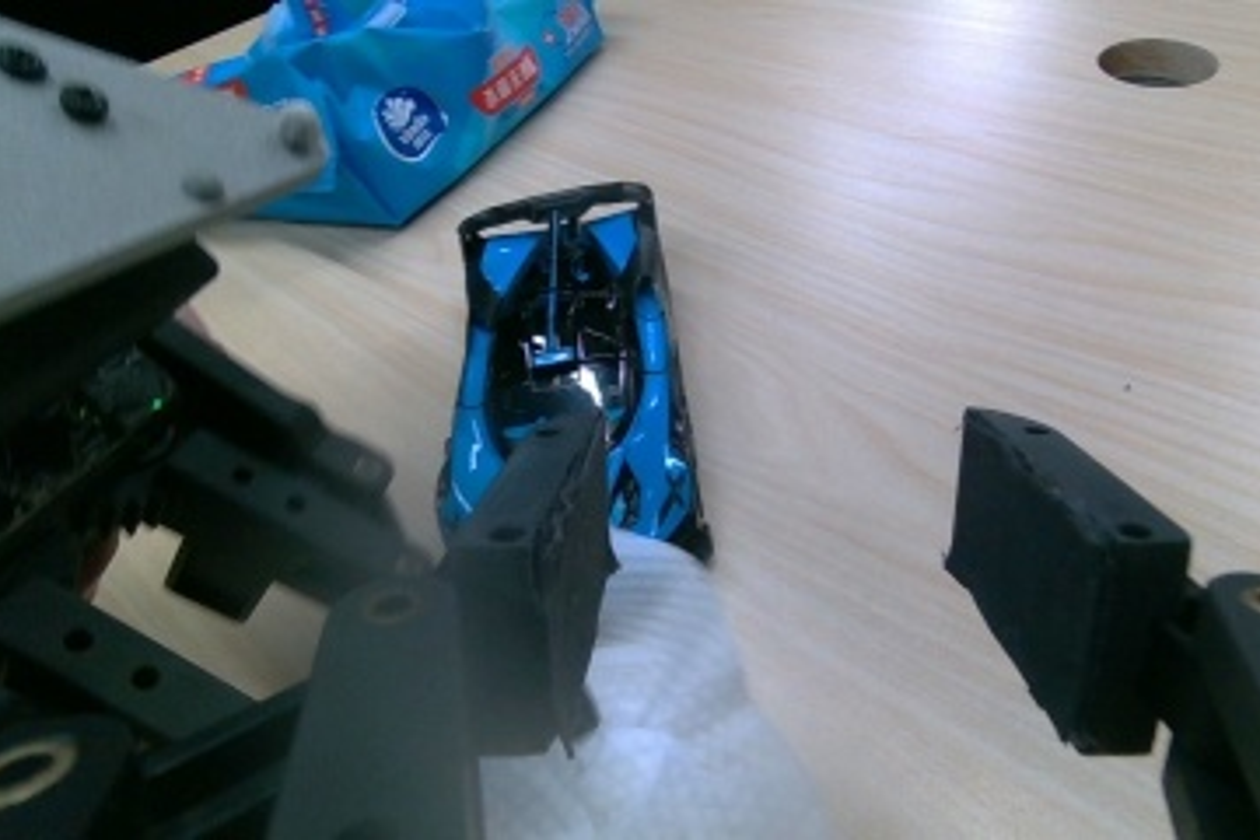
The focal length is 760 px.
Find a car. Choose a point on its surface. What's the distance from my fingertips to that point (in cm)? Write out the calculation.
Where the fingertips would meet: at (776, 463), depth: about 11.2 cm
Car: at (572, 330), depth: about 22.5 cm
Forward = object depth - fingertip depth = 22.5 - 11.2 = 11.3 cm
Right of the fingertips: about -5.1 cm
Down from the fingertips: about -3.3 cm
Straight-line distance = sqrt(forward^2 + right^2 + down^2) = sqrt(11.3^2 + (-5.1)^2 + (-3.3)^2) = 12.8 cm
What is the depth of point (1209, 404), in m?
0.21
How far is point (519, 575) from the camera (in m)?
0.07
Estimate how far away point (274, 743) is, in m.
0.06
